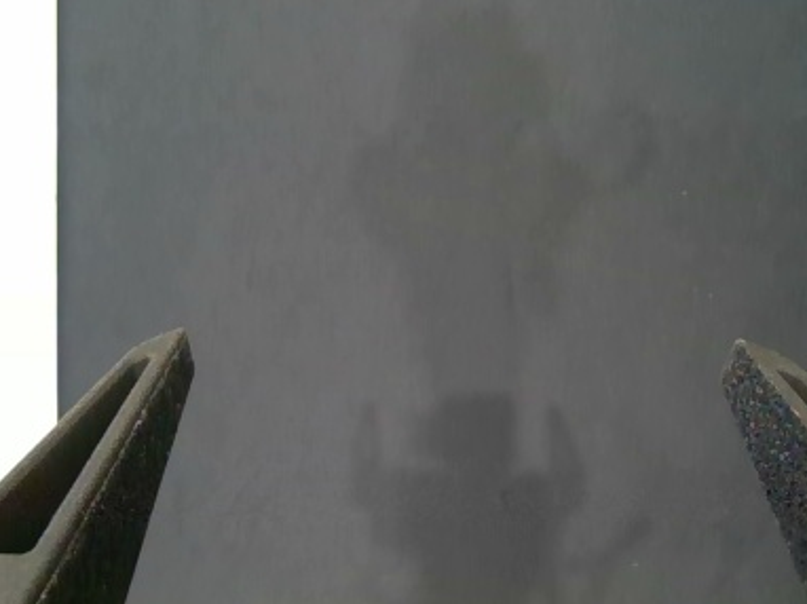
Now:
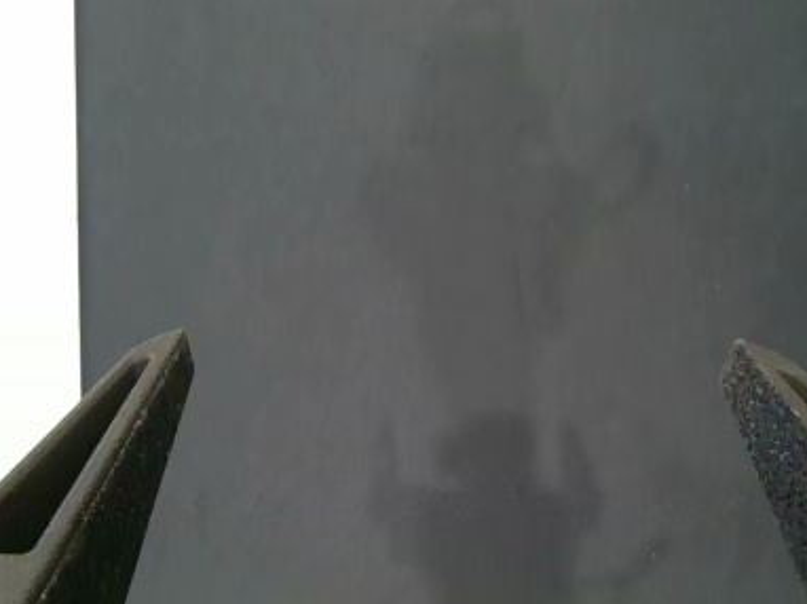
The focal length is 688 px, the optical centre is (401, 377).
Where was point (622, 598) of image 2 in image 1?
out of view
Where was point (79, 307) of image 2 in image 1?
[59, 291]
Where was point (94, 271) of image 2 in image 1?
[75, 255]
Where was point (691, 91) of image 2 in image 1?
[694, 95]
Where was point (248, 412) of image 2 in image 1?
[231, 406]
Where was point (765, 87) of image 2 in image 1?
[769, 94]
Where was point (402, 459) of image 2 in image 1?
[386, 459]
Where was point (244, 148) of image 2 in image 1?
[234, 134]
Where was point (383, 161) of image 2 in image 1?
[377, 153]
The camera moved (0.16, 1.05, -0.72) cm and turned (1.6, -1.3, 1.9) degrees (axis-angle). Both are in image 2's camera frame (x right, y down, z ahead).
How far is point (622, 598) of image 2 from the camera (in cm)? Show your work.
Match in image 1: out of view, so can't triangulate
Depth ≈ 39.9 cm
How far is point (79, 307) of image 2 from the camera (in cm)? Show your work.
Match in image 1: (59, 291)
Lens distortion: small
Corrected for the turn = (59, 291) rotated by (-1.6, 1.3, -1.9) degrees = (77, 322)
Disparity in y = 322 - 307 = 15 px
Pixels from centre = 322 - 377 = -55 px
Depth = (focal length × move down - pixels from centre × move ahead) / disparity = (688 × 1.05 - (-55) × (-0.72)) / 15 = (722.4 - 39.6) / 15 = 682.8 / 15 = 45.5 cm
